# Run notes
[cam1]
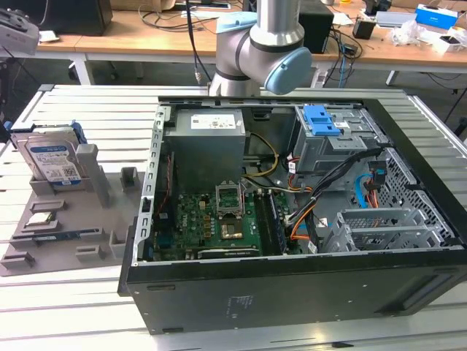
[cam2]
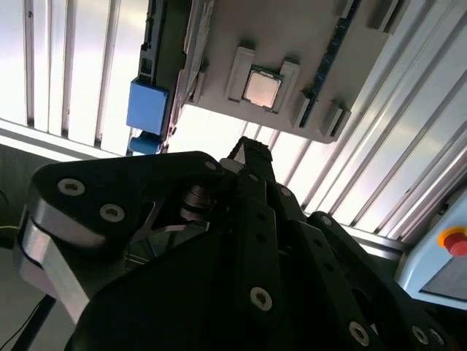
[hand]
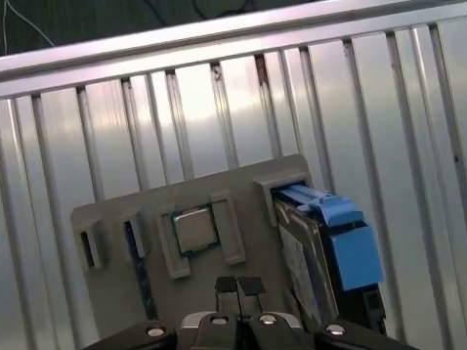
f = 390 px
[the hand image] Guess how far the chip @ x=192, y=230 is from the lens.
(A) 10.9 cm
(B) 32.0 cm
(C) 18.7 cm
B
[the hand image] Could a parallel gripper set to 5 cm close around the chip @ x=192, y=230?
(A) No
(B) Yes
B
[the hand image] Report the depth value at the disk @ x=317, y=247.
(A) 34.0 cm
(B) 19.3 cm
B
